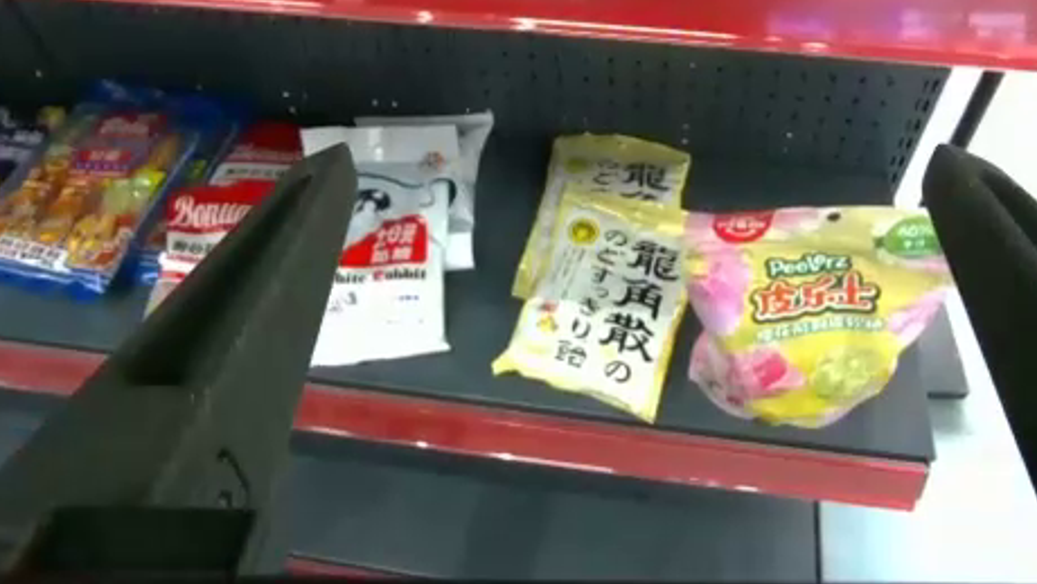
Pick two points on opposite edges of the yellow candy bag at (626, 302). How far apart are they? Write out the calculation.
Actual size: about 12.0 cm
Opposite edges: (540, 276), (680, 319)
Size in pixels = sqrt((680 - 540)^2 + (319 - 276)^2) = 146 px
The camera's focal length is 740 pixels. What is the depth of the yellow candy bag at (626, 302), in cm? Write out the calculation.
Distance = focal length * actual size / size in pixels = 740 * 12.0 / 146 = 60.8 cm
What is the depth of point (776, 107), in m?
0.698
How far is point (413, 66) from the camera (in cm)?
72.1
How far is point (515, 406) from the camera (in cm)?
57.4
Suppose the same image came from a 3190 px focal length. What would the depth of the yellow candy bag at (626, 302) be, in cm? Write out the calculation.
Distance = focal length * actual size / size in pixels = 3190 * 12.0 / 146 = 262.2 cm
